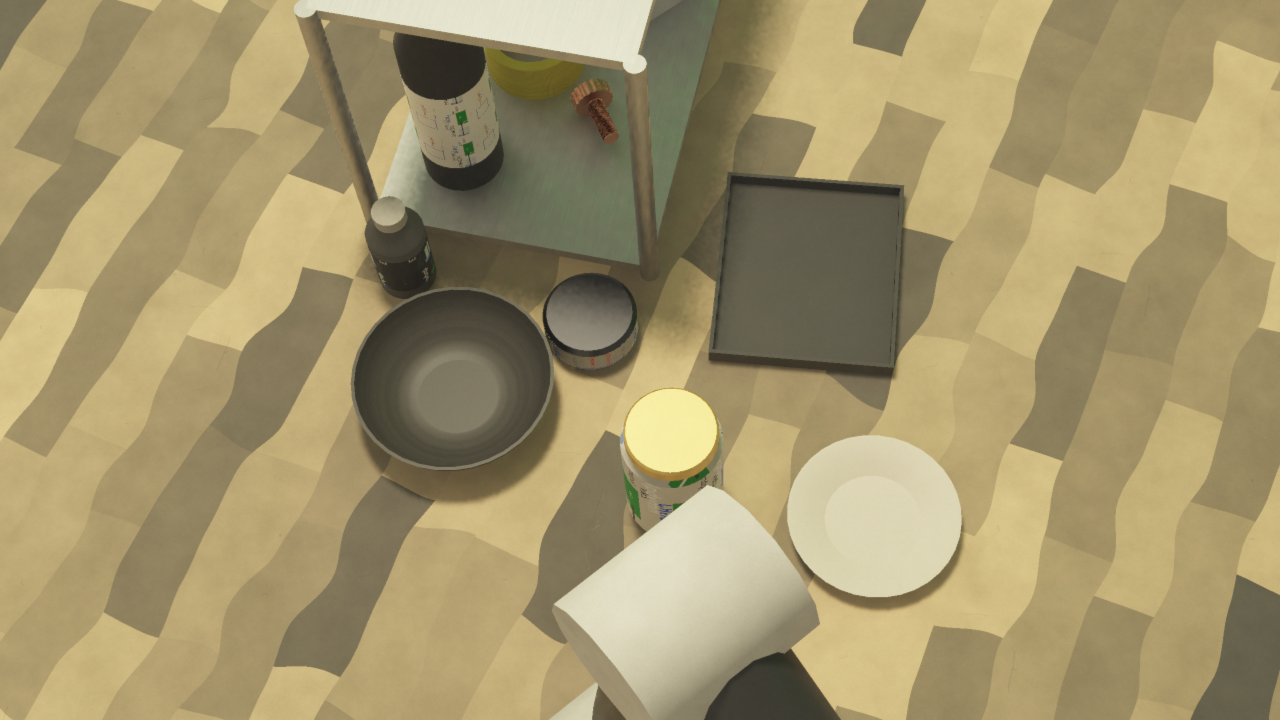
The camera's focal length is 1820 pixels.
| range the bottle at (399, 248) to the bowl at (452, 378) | 13 cm. |
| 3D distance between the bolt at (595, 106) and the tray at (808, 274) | 26 cm. |
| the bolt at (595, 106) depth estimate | 172 cm. |
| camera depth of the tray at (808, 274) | 167 cm. |
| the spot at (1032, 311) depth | 165 cm. |
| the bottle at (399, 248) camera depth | 161 cm. |
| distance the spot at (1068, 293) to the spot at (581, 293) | 44 cm. |
